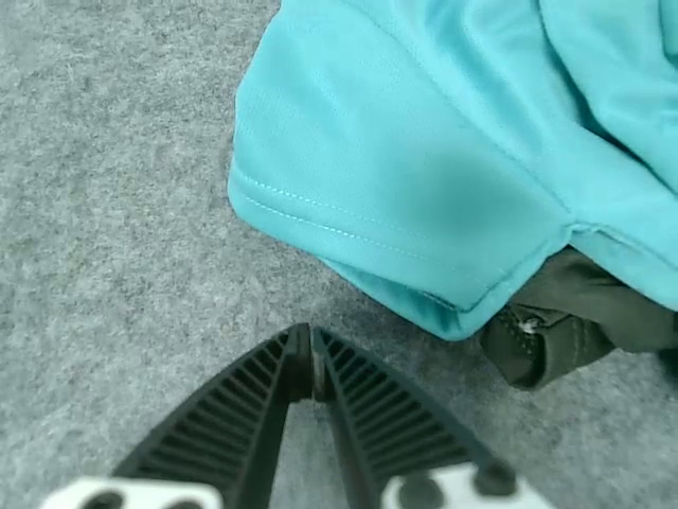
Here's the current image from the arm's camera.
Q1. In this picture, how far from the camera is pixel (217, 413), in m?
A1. Estimated at 0.096 meters.

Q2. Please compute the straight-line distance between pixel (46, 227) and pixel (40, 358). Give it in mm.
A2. About 49 millimeters, straight-line.

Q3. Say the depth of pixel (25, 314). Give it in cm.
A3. Approximately 16.7 centimeters.

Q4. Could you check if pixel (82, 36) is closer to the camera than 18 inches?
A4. yes

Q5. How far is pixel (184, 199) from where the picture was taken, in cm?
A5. The depth is 18.4 centimeters.

